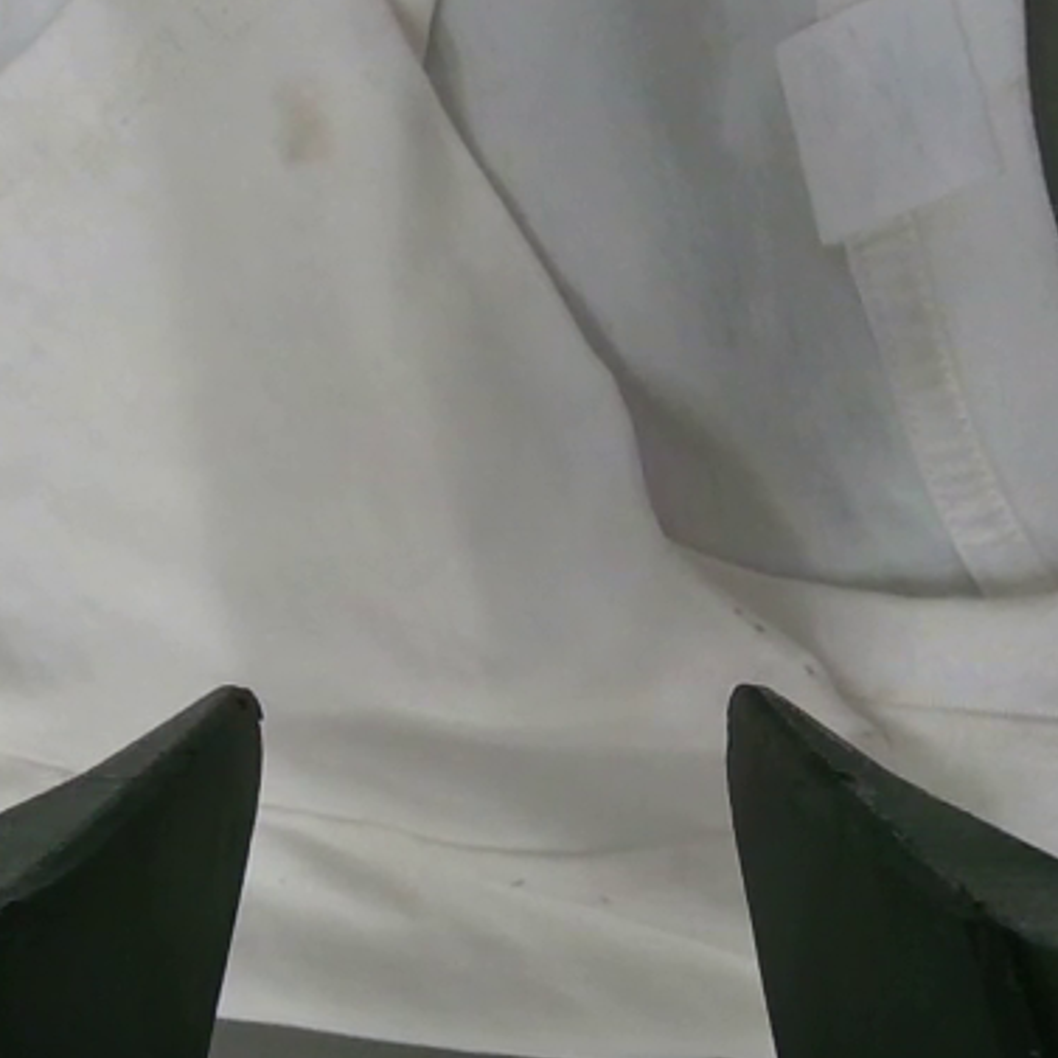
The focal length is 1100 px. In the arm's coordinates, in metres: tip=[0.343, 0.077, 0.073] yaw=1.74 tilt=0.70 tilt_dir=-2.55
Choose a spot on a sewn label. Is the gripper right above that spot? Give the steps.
Sewn label: pixel (876, 79)
Going straight down, the gripper lands at: (587, 607)
Error right in the picture ~ 0.042 m
Error up in the picture ~ 0.086 m
Picture right, in the arm's axes = (cos(yaw), sin(yaw)) = (cos(1.74), sin(1.74)) = (-0.168, 0.986)
Picture up, in the arm's axes = (-sin(yaw), cos(yaw)) = (-0.986, -0.168)
Move = error right * picture right + error up * picture up = 0.042 * (-0.168, 0.986) + 0.086 * (-0.986, -0.168) = (-0.092, 0.027) m
New position = tip + move = (0.343, 0.077) + (-0.092, 0.027) = (0.251, 0.104) m
Distance to move = sqrt((-0.092)**2 + 0.027**2) = 0.096 m
Lined up (within 0.02 m)? 0.096 >= 0.02, so no
